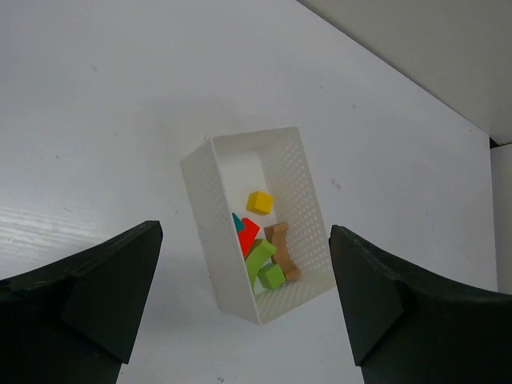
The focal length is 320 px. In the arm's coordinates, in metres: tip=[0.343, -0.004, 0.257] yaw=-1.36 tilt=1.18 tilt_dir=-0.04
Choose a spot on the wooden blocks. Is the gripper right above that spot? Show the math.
Wooden blocks: pixel (258, 258)
Spot straight below the gripper: (138, 250)
Error right in the image ≈ 0.146 m
Error up in the image ≈ -0.006 m
Image right, in the arm's axes = (cos(yaw), sin(yaw)) = (cos(-1.36), sin(-1.36)) = (0.209, -0.978)
Image up, in the arm's axes = (-sin(yaw), cos(yaw)) = (0.978, 0.209)
Move = error right × image right + error up × image up = 0.146 × (0.209, -0.978) + (-0.006) × (0.978, 0.209) = (0.025, -0.144) m
Target = tip + move = (0.343, -0.004) + (0.025, -0.144) = (0.368, -0.148) m
Length of the move = √(0.025² + (-0.144)²) = 0.146 m
Lined up (within 0.02 m)? 0.146 ≥ 0.02, so no
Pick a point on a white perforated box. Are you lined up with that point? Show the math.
White perforated box: pixel (300, 192)
Spot straight below the gripper: (138, 250)
Error right in the image ≈ 0.177 m
Error up in the image ≈ 0.077 m
Image right, in the arm's axes = (cos(yaw), sin(yaw)) = (cos(-1.36), sin(-1.36)) = (0.209, -0.978)
Image up, in the arm's axes = (-sin(yaw), cos(yaw)) = (0.978, 0.209)
Move = error right × image right + error up × image up = 0.177 × (0.209, -0.978) + 0.077 × (0.978, 0.209) = (0.112, -0.157) m
Target = tip + move = (0.343, -0.004) + (0.112, -0.157) = (0.455, -0.161) m
Length of the move = √(0.112² + (-0.157)²) = 0.193 m
Lined up (within 0.02 m)? 0.193 ≥ 0.02, so no
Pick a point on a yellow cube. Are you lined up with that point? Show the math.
Yellow cube: pixel (259, 202)
Spot straight below the gripper: (138, 250)
Error right in the image ≈ 0.143 m
Error up in the image ≈ 0.068 m
Image right, in the arm's axes = (cos(yaw), sin(yaw)) = (cos(-1.36), sin(-1.36)) = (0.209, -0.978)
Image up, in the arm's axes = (-sin(yaw), cos(yaw)) = (0.978, 0.209)
Move = error right × image right + error up × image up = 0.143 × (0.209, -0.978) + 0.068 × (0.978, 0.209) = (0.096, -0.126) m
Target = tip + move = (0.343, -0.004) + (0.096, -0.126) = (0.439, -0.130) m
Length of the move = √(0.096² + (-0.126)²) = 0.158 m
Lined up (within 0.02 m)? 0.158 ≥ 0.02, so no
